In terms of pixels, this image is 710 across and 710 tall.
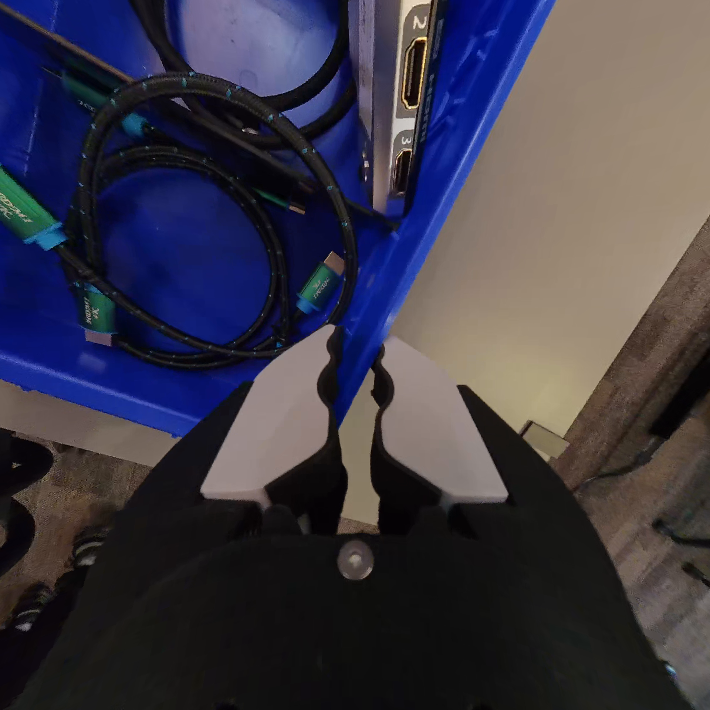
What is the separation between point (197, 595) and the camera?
0.04 meters

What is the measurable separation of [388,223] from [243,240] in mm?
105

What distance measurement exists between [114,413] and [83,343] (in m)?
0.06

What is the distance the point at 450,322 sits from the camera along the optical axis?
0.22 metres

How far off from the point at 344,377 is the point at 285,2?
202mm

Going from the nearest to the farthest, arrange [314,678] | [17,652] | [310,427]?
[314,678], [310,427], [17,652]

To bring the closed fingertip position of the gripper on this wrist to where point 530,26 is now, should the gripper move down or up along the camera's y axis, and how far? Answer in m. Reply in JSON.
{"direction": "up", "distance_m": 0.089}

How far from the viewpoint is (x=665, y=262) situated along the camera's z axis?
224 millimetres

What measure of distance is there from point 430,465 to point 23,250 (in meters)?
0.26

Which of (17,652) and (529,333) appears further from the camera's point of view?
(17,652)

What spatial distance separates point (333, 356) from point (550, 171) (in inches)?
8.13

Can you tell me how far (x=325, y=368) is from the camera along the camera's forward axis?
3.90 inches

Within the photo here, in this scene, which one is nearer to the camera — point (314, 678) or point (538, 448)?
point (314, 678)

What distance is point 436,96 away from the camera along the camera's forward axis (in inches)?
5.39

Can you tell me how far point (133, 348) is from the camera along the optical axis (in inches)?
7.24

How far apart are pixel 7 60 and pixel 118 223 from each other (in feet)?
0.24

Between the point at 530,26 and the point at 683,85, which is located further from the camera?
the point at 683,85

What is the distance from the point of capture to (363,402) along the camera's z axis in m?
0.23

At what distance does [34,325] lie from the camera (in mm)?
175

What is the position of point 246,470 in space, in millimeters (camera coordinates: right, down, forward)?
(-24, 26, 67)

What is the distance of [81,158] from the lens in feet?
0.38

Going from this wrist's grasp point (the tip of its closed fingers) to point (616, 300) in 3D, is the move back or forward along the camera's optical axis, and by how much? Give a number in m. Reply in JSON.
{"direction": "forward", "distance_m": 0.086}

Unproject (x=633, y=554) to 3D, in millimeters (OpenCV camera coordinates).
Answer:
(1272, 909, 1360)

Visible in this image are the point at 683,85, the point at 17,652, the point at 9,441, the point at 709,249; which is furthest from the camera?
the point at 709,249

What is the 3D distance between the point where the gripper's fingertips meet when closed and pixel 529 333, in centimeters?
16.0

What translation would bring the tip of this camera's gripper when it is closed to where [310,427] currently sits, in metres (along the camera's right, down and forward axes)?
(-0.012, 0.029, -0.066)

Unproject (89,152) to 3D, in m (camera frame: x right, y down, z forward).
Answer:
(-0.103, -0.078, 0.115)
